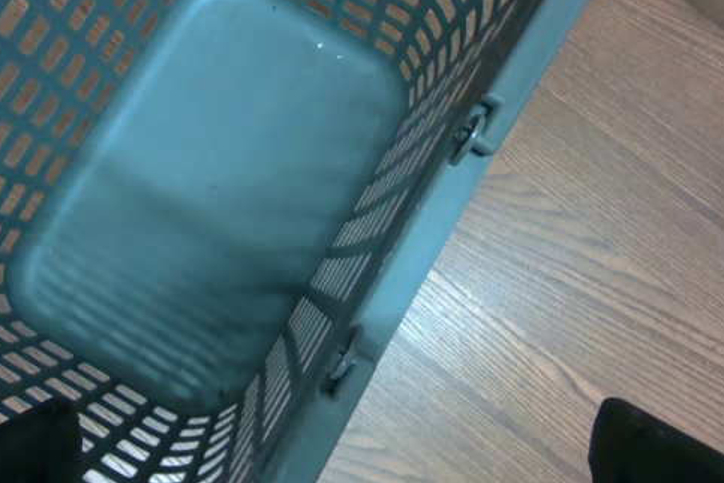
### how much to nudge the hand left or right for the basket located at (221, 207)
left 9.6cm

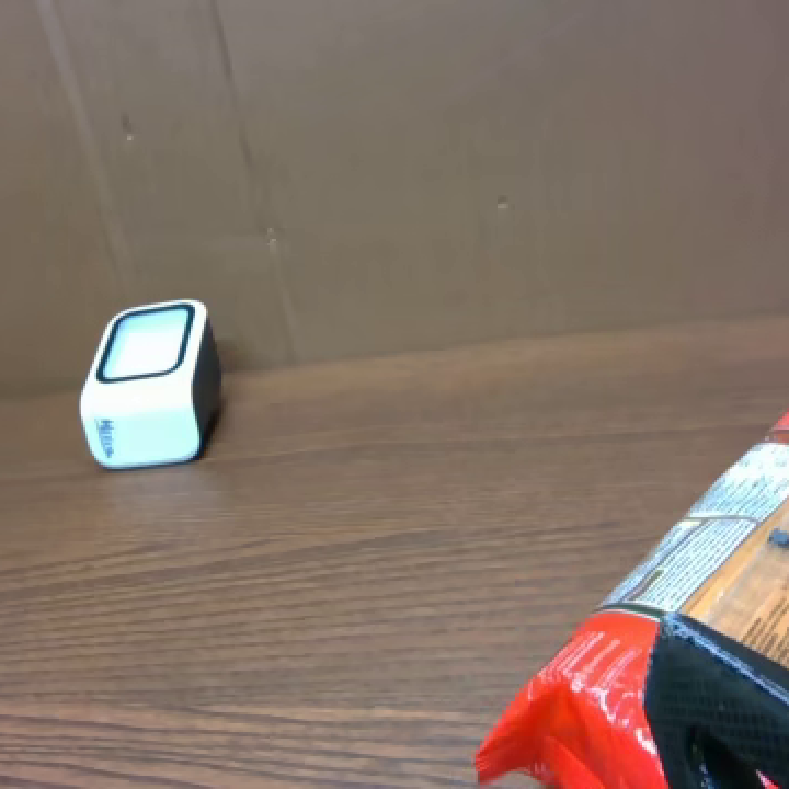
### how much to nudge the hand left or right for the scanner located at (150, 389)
left 11.1cm

